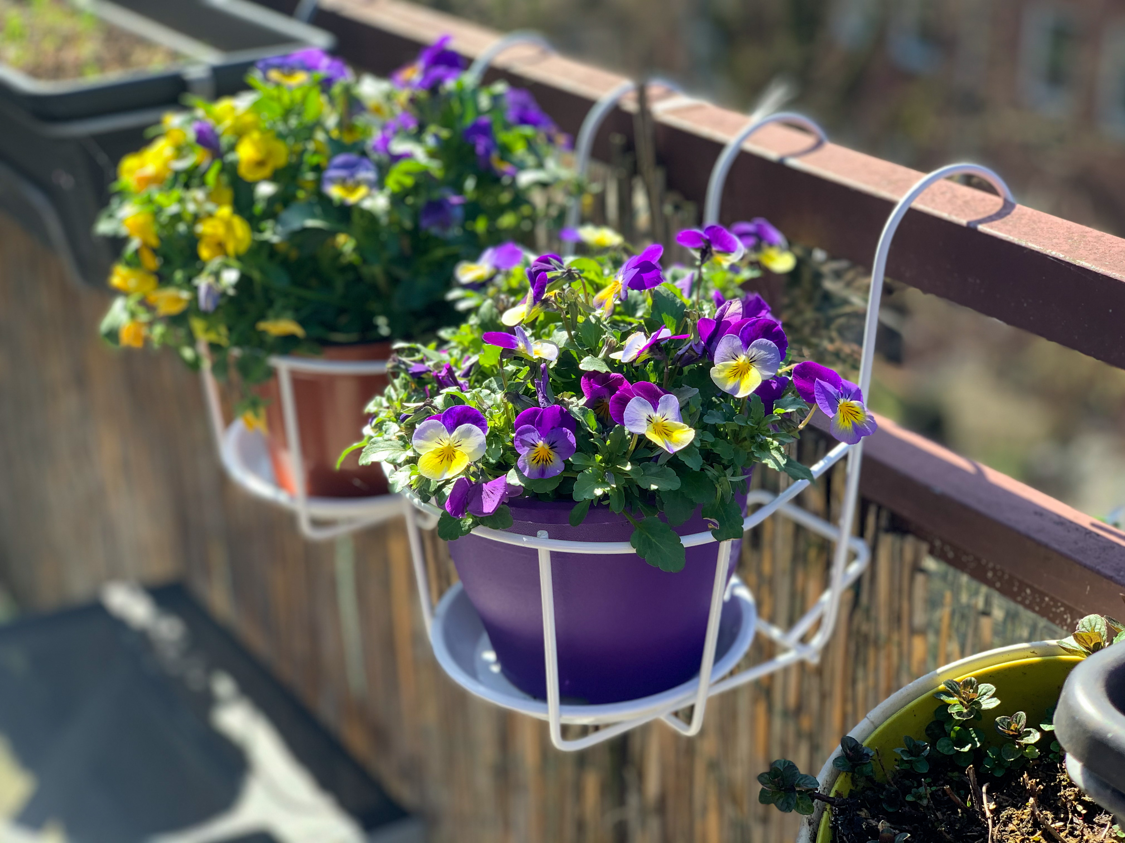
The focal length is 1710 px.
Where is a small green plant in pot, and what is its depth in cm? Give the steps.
Pixel: (604, 445)
Endpoints: (505, 670), (708, 229)
Span in pixels = sqrt((708 - 505)**2 + (670 - 229)**2) = 485 px
Physical span ~ 19.5 cm
Depth = focal length * physical span / span in pixels = 1710 * 19.5 / 485 = 68.8 cm
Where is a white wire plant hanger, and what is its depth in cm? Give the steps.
Pixel: (717, 668)
Endpoints: (550, 735), (955, 164)
Span in pixels = sqrt((955 - 550)**2 + (735 - 164)**2) = 700 px
Physical span ~ 31.5 cm
Depth = focal length * physical span / span in pixels = 1710 * 31.5 / 700 = 77.0 cm
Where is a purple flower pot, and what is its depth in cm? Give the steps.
Pixel: (591, 606)
Endpoints: (460, 577), (739, 622)
Span in pixels = sqrt((739 - 460)**2 + (622 - 577)**2) = 283 px
Physical span ~ 12.0 cm
Depth = focal length * physical span / span in pixels = 1710 * 12.0 / 283 = 72.5 cm
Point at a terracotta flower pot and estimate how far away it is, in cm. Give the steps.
Pixel: (327, 426)
Endpoints: (315, 497), (341, 345)
Span in pixels = sqrt((341 - 315)**2 + (497 - 345)**2) = 154 px
Physical span ~ 8.0 cm
Depth = focal length * physical span / span in pixels = 1710 * 8.0 / 154 = 88.8 cm
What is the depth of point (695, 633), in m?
0.745
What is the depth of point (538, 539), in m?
0.681
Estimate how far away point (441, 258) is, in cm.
86.6
